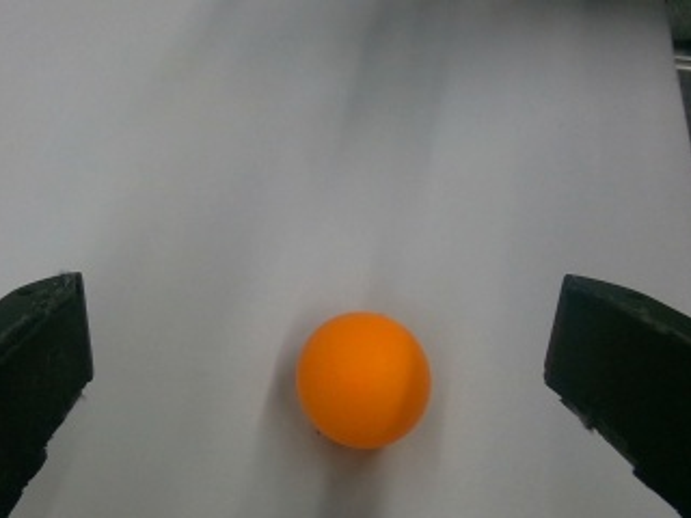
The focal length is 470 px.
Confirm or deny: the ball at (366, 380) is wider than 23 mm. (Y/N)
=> Y.
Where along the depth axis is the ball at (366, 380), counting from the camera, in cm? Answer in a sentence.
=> From where the picture was taken, the ball at (366, 380) is about 13.2 cm away.
